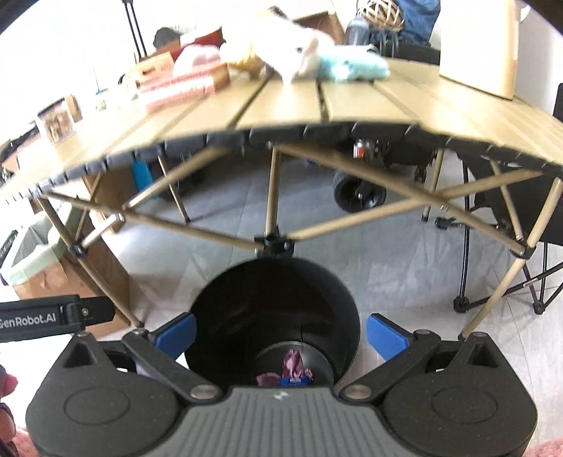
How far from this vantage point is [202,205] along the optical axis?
0.96 metres

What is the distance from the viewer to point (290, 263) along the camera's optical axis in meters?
0.36

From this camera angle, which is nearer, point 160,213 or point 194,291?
point 194,291

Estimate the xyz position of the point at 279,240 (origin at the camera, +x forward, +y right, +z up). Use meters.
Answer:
(0.328, -0.004, 0.016)

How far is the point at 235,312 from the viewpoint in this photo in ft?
1.33

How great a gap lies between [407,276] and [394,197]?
34.9 centimetres

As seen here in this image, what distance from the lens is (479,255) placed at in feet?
2.16

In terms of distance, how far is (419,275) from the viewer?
2.096 ft

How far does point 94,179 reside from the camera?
0.76 meters

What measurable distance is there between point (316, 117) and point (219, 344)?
0.35 meters

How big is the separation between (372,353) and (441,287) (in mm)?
271

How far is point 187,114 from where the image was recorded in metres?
0.20

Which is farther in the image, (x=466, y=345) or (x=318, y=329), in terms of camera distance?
(x=318, y=329)

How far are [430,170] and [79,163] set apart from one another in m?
1.17

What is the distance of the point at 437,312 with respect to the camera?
0.56 metres

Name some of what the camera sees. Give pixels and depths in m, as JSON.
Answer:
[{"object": "white plush toy", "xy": [291, 45], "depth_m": 0.199}, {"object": "pink striped package", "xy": [176, 88], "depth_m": 0.233}, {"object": "black bin", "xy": [275, 316], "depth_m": 0.462}, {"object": "folding table", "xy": [352, 105], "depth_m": 0.158}]

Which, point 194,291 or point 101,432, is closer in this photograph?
point 101,432

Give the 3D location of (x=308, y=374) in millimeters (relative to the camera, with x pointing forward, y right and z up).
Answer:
(479, 51, -241)
